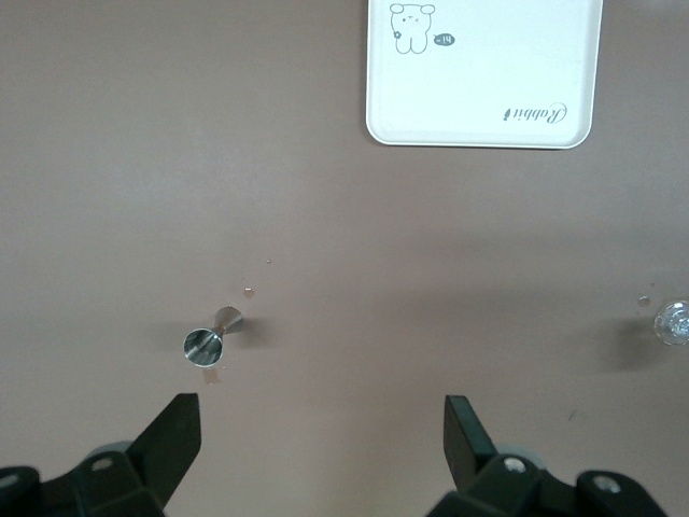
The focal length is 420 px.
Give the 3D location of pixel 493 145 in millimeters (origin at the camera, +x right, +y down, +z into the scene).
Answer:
(201, -162, 573)

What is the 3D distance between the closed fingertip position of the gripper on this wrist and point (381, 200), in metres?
0.452

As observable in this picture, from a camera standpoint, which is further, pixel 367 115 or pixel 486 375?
pixel 486 375

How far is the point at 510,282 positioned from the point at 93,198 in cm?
60.8

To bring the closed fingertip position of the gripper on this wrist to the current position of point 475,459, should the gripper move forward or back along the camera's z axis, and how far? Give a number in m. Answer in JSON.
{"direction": "back", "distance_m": 0.050}

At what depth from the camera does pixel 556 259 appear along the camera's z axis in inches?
23.63

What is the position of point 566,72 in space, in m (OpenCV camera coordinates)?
(0.297, -0.258, 0.560)

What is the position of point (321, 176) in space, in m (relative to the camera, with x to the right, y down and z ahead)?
(-0.037, -0.121, 0.582)

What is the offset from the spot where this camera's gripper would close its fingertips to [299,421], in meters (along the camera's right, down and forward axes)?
(-0.063, 0.179, 0.469)

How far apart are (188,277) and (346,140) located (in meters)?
0.297

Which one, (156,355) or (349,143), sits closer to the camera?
(349,143)

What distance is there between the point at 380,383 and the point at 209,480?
0.310 metres

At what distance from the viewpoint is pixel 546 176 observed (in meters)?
0.583

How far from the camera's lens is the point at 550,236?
59.6 cm

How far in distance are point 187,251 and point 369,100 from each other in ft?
1.085

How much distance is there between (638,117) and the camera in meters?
0.573

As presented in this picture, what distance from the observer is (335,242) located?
0.595 meters

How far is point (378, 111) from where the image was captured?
1.856 ft

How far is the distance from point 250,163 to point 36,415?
19.88 inches

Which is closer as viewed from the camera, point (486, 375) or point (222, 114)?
point (222, 114)

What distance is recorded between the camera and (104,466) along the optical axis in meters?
0.104

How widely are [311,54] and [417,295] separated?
36.3 centimetres

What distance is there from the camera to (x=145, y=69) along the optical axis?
0.559 m

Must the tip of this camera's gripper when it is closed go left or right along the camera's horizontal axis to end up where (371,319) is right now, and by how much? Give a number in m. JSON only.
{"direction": "right", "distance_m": 0.046}

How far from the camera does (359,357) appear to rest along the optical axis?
0.619 meters
